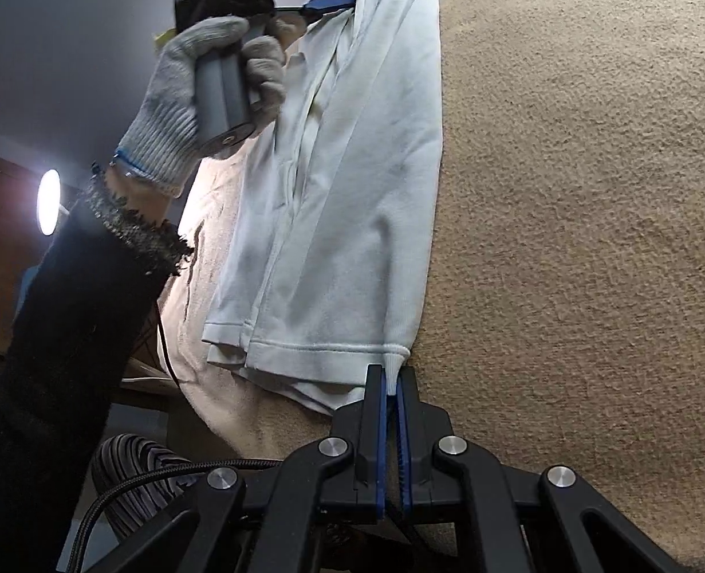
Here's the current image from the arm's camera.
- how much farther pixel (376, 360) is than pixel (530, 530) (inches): 3
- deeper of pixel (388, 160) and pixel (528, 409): pixel (388, 160)
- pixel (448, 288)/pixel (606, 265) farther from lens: pixel (448, 288)
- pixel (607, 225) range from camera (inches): 4
